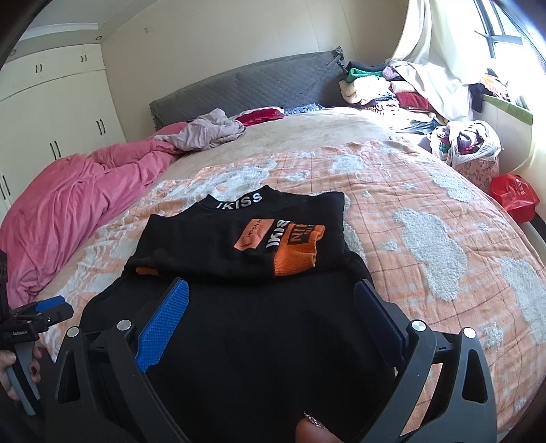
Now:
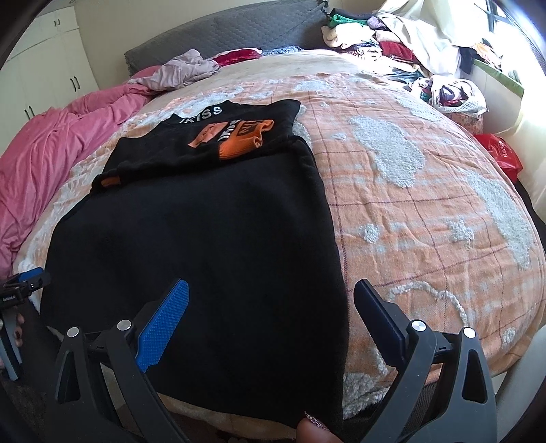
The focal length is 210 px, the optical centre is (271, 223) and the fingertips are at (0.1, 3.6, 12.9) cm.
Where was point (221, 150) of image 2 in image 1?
[276, 266]
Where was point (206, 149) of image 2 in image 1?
[258, 261]
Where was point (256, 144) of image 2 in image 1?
[313, 263]
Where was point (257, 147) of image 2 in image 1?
[314, 266]
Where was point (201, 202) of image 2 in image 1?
[262, 331]
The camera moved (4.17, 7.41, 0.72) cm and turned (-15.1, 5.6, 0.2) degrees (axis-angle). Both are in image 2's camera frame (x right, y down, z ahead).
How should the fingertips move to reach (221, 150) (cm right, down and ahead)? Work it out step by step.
In image 1: (276, 266)
Lens distortion: too large to triangulate
Estimated depth: about 23.8 cm
Right of the camera: about -6.0 cm
Down from the camera: about -8.8 cm
Offset = (right, down, depth) - fingertips = (-6.0, -8.8, 23.8) - (0.1, 3.6, 12.9) = (-6.1, -12.4, 10.9) cm
Is that point where the fingertips would close? no
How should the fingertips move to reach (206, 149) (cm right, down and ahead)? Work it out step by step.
In image 1: (258, 261)
Lens distortion: too large to triangulate
Estimated depth: about 24.5 cm
Right of the camera: about -8.1 cm
Down from the camera: about -9.4 cm
Offset = (right, down, depth) - fingertips = (-8.1, -9.4, 24.5) - (0.1, 3.6, 12.9) = (-8.2, -13.0, 11.6) cm
Is that point where the fingertips would close? no
